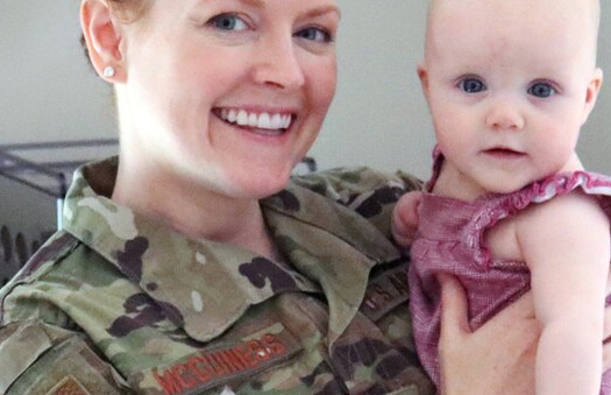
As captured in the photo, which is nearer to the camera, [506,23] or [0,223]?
[506,23]

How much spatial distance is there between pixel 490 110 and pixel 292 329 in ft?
0.94

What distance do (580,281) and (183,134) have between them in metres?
0.40

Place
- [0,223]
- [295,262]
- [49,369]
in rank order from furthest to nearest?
[0,223] > [295,262] > [49,369]

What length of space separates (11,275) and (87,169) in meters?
1.10

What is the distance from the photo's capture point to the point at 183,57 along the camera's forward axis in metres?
1.49

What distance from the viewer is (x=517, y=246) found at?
157 centimetres

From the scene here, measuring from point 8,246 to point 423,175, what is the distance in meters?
0.91

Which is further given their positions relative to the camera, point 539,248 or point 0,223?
point 0,223

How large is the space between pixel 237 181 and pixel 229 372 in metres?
0.18

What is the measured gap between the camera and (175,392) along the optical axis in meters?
1.43

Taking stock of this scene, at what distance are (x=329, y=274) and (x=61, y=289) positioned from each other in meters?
0.29

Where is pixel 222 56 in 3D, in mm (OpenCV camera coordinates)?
(-76, -130, 1481)

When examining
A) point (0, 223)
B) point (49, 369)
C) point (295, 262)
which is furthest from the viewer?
point (0, 223)

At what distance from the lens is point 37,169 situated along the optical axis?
8.83 ft

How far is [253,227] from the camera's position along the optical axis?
1.66 meters

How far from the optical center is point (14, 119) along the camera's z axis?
2970 millimetres

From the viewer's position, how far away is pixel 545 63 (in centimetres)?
155

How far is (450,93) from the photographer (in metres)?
1.58

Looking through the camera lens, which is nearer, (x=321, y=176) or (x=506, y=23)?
(x=506, y=23)

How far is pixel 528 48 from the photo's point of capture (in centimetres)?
155

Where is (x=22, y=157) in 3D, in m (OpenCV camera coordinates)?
(-0.51, -0.07, 2.91)

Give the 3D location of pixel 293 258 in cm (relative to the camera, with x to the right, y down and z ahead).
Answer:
(-1, 6, 165)
